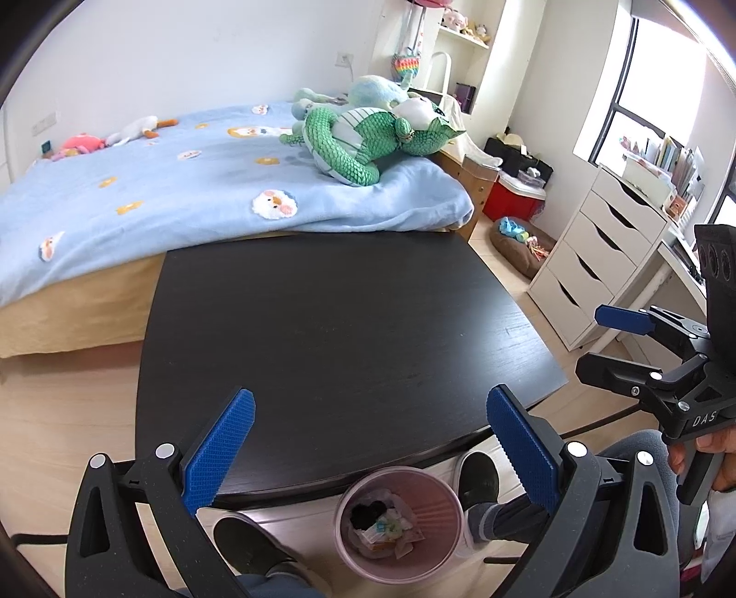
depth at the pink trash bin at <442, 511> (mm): 405
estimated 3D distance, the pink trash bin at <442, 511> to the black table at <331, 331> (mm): 380
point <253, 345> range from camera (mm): 317
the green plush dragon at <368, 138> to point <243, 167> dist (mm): 330
